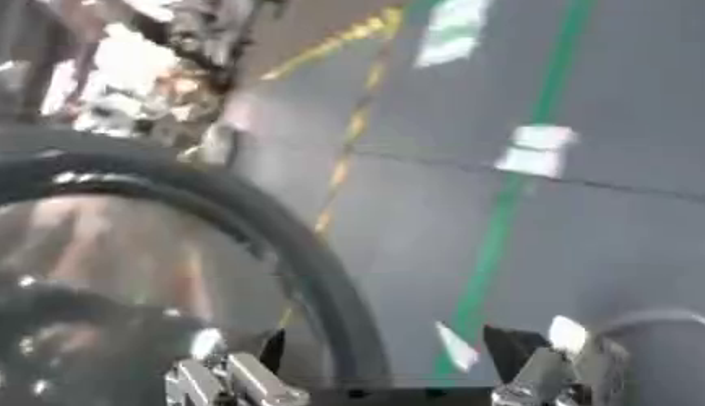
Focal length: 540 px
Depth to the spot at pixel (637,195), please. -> 28.2 inches.
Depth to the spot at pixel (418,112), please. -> 58.6 inches.
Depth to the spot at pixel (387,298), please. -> 51.3 inches.
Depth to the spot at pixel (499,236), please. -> 38.3 inches.
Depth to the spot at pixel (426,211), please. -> 49.7 inches.
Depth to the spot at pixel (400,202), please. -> 55.7 inches.
